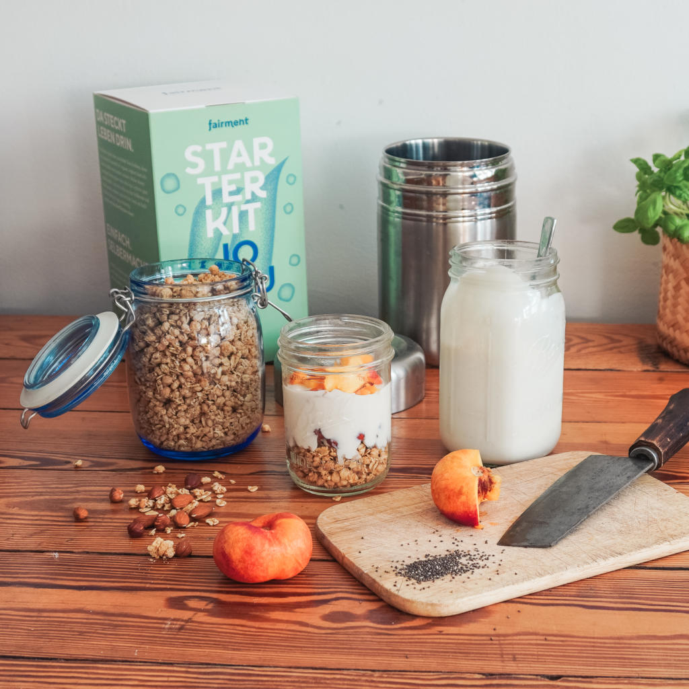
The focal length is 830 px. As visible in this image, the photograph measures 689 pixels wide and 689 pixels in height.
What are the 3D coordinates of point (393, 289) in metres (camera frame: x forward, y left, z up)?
(1.22, -0.07, 0.08)

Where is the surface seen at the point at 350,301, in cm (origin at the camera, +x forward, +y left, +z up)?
(142, -1, 7)

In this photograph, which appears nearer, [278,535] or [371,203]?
[278,535]

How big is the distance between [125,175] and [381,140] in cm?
41

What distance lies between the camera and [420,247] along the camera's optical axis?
46.1 inches

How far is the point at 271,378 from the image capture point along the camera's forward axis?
1195 millimetres

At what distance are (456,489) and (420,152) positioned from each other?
24.9 inches

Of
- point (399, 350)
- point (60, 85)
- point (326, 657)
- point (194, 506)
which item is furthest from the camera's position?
point (60, 85)

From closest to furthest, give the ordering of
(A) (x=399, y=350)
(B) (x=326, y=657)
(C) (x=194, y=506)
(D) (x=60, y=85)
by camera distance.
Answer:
(B) (x=326, y=657), (C) (x=194, y=506), (A) (x=399, y=350), (D) (x=60, y=85)

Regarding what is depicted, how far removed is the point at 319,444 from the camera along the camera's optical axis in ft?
2.80

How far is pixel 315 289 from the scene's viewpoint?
4.63 feet

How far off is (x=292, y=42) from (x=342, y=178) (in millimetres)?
221

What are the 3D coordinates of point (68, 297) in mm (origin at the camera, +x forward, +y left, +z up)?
(1432, 474, 81)

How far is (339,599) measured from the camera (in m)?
0.70

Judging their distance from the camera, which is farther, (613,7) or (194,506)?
(613,7)

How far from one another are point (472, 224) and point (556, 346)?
30 centimetres

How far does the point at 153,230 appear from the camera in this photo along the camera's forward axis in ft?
3.52

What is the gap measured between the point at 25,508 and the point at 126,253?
1.44 ft

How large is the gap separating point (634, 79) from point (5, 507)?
106cm

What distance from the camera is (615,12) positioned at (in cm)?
124

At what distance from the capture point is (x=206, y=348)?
0.91 metres

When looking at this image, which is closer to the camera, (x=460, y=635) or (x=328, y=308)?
(x=460, y=635)

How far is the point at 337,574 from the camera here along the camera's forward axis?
0.74 meters
